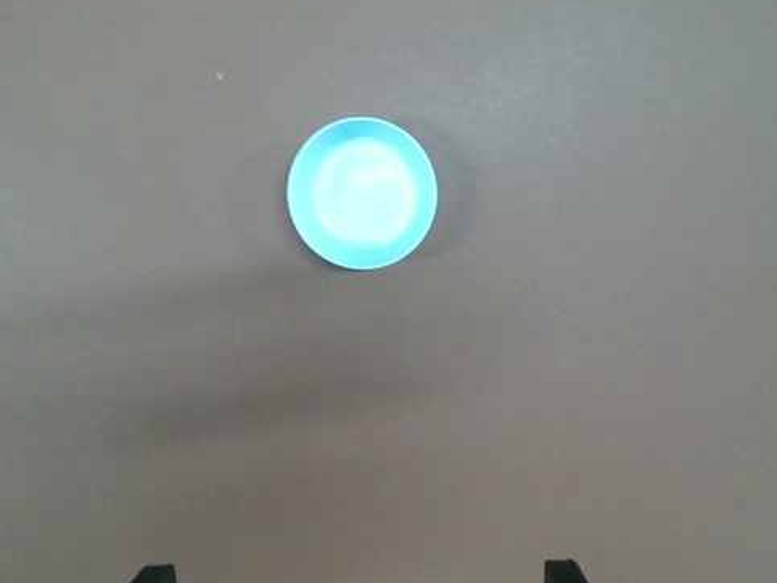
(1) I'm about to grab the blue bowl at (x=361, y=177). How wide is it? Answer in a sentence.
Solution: The estimated width of the blue bowl at (x=361, y=177) is 123 mm.
